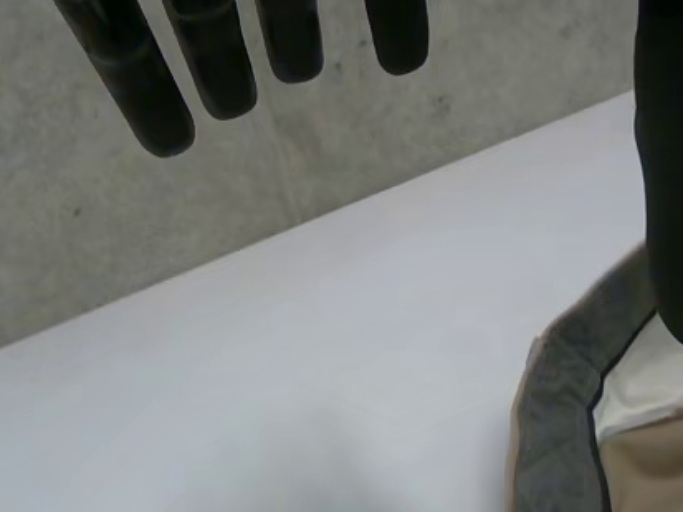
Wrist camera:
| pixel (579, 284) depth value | 17.2 in. |
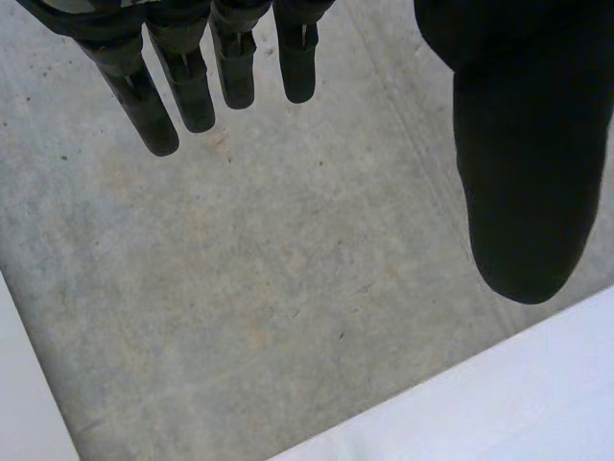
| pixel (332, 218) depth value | 19.7 in. |
